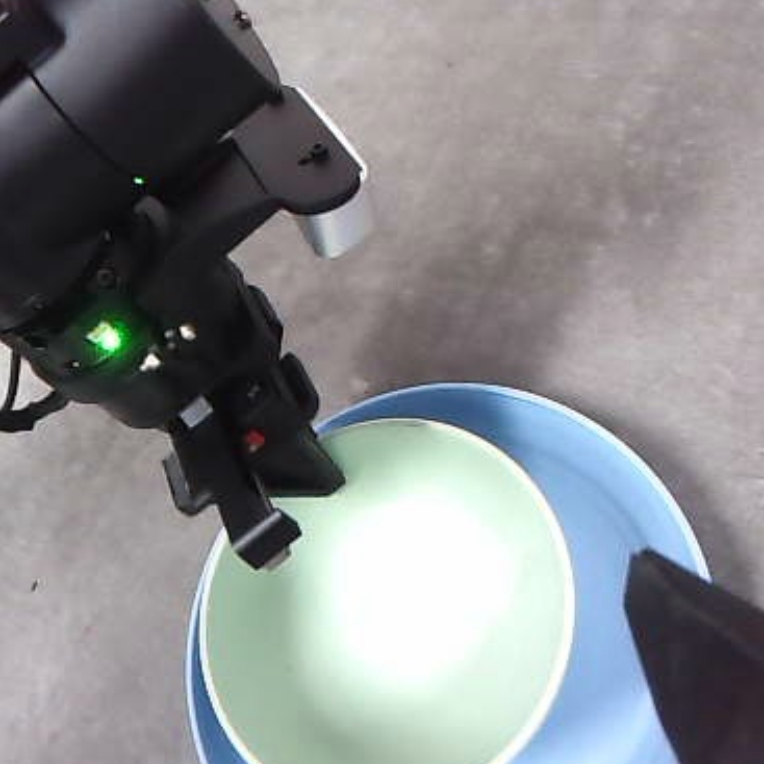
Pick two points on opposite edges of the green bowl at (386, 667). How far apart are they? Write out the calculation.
Actual span ≈ 13.3 cm
Edge pixels: (246, 760), (535, 488)
Span in pixels = √((535 − 246)² + (760 − 488)²) = 397 px
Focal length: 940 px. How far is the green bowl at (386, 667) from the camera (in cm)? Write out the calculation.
Depth = focal length × actual span ÷ span in pixels = 940 × 13.3 ÷ 397 = 31.5 cm
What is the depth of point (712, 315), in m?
0.382
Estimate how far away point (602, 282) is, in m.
0.410
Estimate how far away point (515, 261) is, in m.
0.435
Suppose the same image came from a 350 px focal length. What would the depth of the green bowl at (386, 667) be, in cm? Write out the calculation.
Depth = focal length × actual span ÷ span in pixels = 350 × 13.3 ÷ 397 = 11.7 cm
